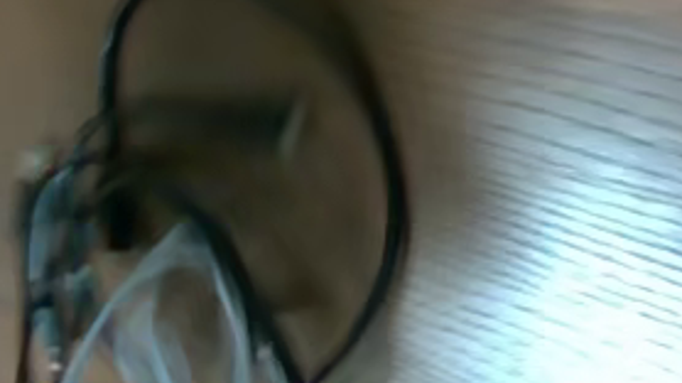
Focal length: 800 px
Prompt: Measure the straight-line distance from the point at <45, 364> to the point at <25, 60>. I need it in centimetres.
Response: Roughly 14.4 cm.

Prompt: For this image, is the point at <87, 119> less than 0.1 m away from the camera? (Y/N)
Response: N

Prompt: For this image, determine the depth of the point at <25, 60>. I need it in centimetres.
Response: 31.3 cm, roughly.

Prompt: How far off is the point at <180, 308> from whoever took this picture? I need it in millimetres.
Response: 305 mm or so.

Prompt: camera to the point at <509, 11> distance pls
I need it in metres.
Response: It's roughly 0.194 m from the lens.

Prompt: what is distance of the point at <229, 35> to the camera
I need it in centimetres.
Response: Roughly 24.8 cm.

